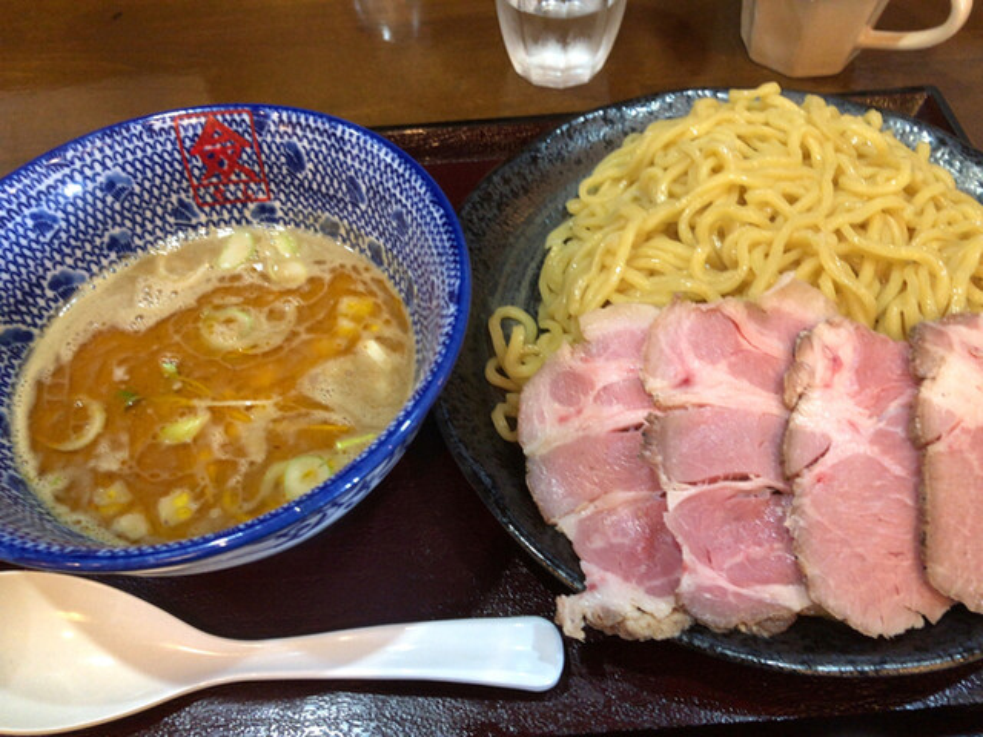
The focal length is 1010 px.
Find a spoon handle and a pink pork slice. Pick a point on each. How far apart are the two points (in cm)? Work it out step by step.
Spoon handle: at (415, 654), depth ≈ 29.5 cm
Pink pork slice: at (728, 452), depth ≈ 32.5 cm
Difference in the image plane ≈ 11.3 cm
Depth difference = 32.5 − 29.5 = 3.0 cm
Distance = √(difference in the image plane² + depth difference²) = √(11.3² + 3.0²) = 11.7 cm
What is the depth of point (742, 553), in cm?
31.1
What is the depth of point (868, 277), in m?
0.378
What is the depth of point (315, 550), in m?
0.330
